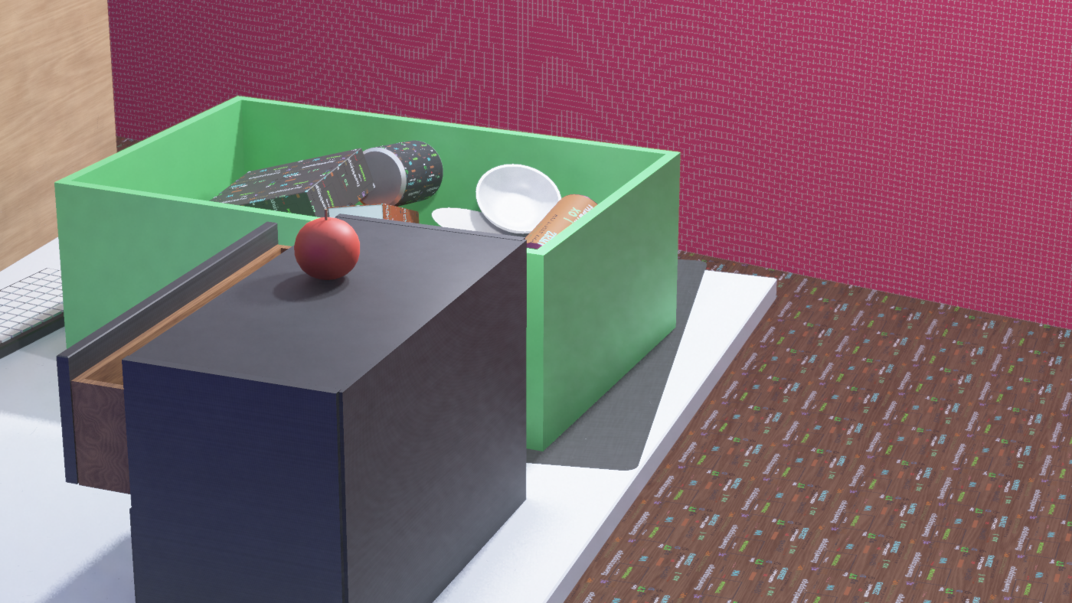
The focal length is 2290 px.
measured depth of pixel [367, 501] (feet) = 6.4
closest between pixel [815, 449] and the bowl at [516, 197] = bowl at [516, 197]
dist the can at [403, 173] to the bowl at [516, 197] (feet) = 0.5
3D dist pixel [367, 501] to pixel [851, 71] (feet) = 11.1
the can at [403, 173] depth value (feet) = 8.8
